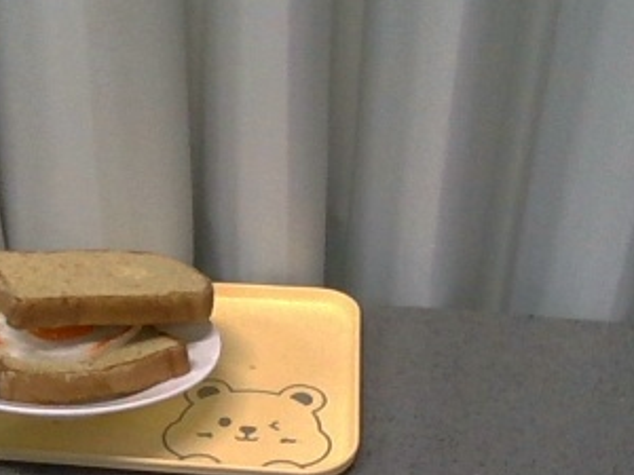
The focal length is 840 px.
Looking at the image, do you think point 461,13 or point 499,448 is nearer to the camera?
point 499,448

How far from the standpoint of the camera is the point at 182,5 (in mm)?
620

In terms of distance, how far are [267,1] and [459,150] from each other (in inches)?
7.04

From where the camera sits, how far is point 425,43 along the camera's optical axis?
0.630 m

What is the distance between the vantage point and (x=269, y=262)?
2.272 ft

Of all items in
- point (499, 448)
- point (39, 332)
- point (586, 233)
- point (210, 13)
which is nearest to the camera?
point (39, 332)

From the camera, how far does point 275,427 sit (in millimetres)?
529

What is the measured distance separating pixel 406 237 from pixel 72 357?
31.4 cm

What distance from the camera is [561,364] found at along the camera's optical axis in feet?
2.048

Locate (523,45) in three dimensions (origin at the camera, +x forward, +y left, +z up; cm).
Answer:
(65.0, -15.0, 14.0)

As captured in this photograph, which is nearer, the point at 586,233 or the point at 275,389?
the point at 275,389

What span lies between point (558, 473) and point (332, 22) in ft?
1.154

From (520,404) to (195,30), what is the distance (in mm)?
357

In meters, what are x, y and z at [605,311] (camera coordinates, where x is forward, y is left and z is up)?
(0.689, -0.229, -0.060)

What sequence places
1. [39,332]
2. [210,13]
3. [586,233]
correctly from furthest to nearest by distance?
[586,233] → [210,13] → [39,332]

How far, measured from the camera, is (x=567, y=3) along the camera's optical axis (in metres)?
0.636

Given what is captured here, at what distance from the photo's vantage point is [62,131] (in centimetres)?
64.4

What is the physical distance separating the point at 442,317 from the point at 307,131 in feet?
0.600

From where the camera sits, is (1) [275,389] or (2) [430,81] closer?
(1) [275,389]

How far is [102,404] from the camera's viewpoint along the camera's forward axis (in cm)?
46.4

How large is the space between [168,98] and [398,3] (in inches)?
7.12

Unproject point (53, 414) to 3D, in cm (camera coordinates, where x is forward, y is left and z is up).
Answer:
(44.6, 14.5, -9.8)

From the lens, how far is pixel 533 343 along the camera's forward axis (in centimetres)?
65.3
